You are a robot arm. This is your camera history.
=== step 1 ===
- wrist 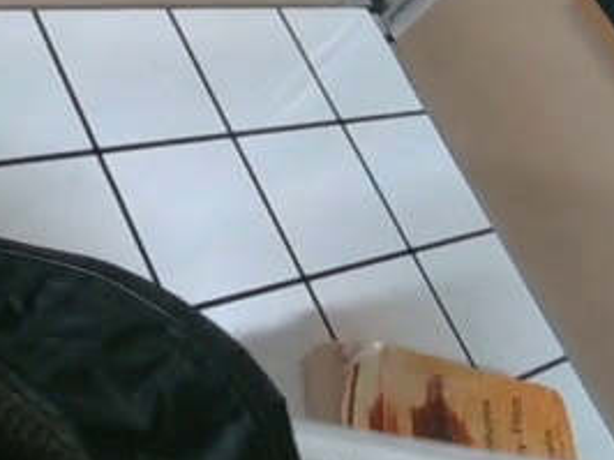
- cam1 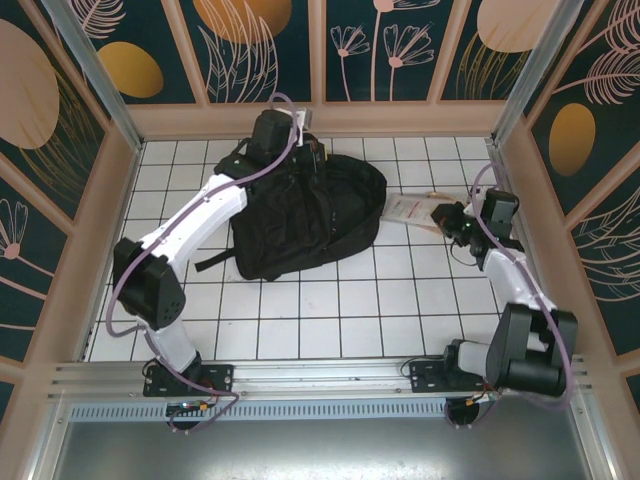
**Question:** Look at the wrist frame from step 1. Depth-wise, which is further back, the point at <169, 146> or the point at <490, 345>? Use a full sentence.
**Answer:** Between the point at <169, 146> and the point at <490, 345>, the one lying at greater depth is the point at <490, 345>.

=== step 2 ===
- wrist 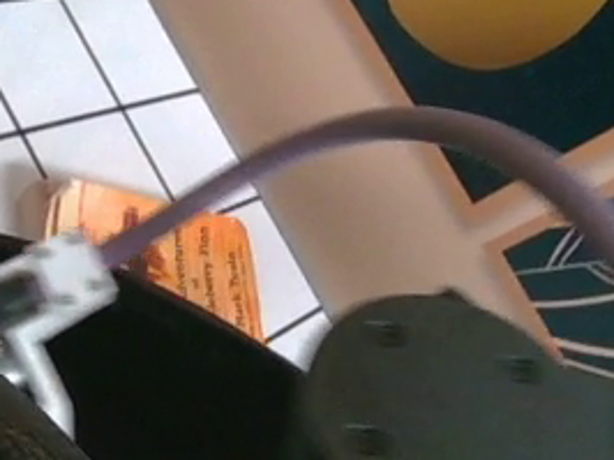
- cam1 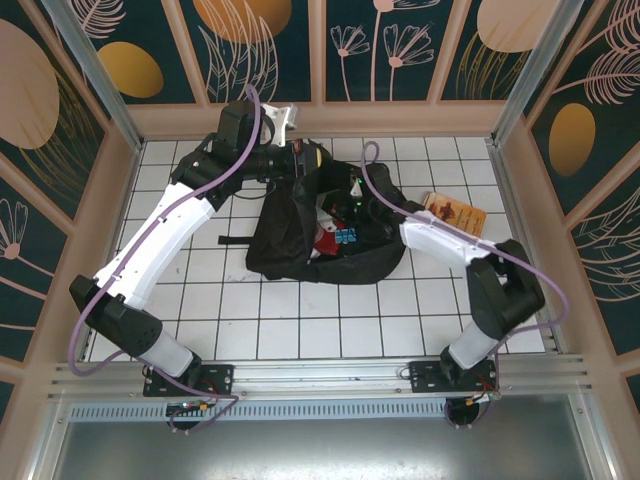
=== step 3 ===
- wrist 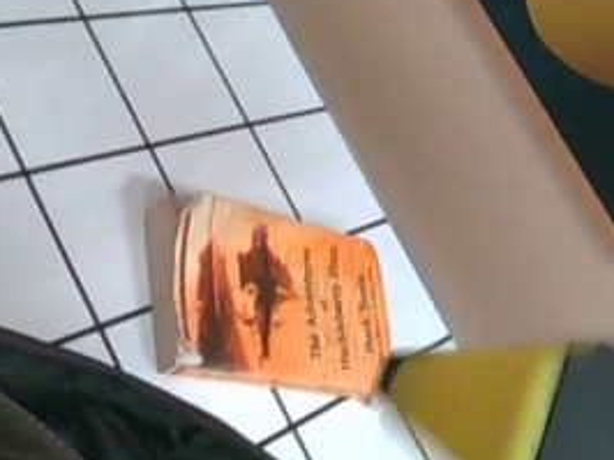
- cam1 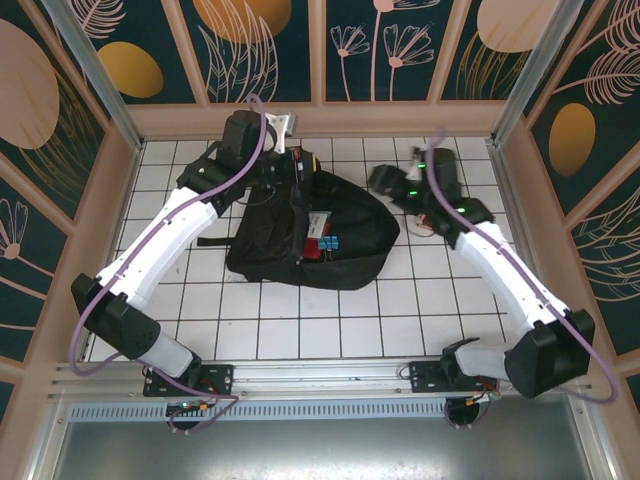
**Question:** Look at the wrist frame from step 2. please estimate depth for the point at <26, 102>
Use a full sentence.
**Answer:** The point at <26, 102> lies at roughly 59.7 cm from the camera.

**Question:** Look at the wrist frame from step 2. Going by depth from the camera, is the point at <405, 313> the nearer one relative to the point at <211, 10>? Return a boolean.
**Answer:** true

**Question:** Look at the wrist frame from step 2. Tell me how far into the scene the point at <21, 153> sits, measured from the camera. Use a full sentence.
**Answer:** The distance between the lens and the point at <21, 153> is 57.6 cm.

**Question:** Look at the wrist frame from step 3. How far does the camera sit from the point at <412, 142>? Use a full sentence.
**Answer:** The distance between the lens and the point at <412, 142> is 79.5 cm.

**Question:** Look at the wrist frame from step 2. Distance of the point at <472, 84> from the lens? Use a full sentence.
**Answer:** The picture puts the point at <472, 84> at a depth of 72.4 cm.

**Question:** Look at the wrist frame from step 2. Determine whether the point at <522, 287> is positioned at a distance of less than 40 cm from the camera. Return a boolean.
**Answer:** false

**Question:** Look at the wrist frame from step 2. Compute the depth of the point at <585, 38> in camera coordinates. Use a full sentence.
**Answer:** The camera sees the point at <585, 38> at a depth of 67.9 cm.

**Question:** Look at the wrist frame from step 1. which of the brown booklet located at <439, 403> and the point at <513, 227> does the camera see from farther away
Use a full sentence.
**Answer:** Between the brown booklet located at <439, 403> and the point at <513, 227>, the greater distance from the camera belongs to the point at <513, 227>.

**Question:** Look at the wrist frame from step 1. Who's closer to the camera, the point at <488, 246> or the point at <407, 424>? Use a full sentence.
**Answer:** When the point at <488, 246> and the point at <407, 424> are compared by distance to the camera, the closer is the point at <407, 424>.

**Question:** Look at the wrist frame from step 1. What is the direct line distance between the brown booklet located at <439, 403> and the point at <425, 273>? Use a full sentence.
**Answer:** The Euclidean distance from the brown booklet located at <439, 403> to the point at <425, 273> measures 11.6 cm.

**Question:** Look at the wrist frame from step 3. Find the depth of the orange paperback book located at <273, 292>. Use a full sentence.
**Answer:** In camera coordinates, the orange paperback book located at <273, 292> has a depth of 57.3 cm.

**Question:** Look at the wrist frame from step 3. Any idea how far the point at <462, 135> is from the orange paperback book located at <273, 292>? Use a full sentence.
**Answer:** The Euclidean distance from the point at <462, 135> to the orange paperback book located at <273, 292> measures 26.9 cm.

